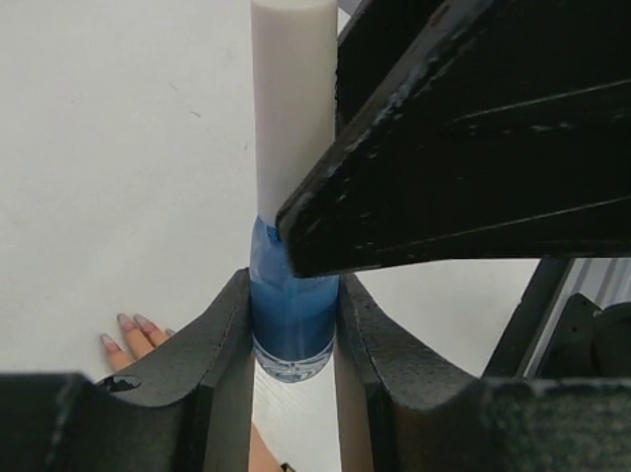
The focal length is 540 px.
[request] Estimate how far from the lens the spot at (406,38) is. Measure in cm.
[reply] Approximately 11.8 cm
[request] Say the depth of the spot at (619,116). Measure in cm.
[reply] Approximately 7.8 cm
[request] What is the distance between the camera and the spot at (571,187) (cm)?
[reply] Approximately 8.7 cm
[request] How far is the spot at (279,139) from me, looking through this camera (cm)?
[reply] Approximately 9.6 cm
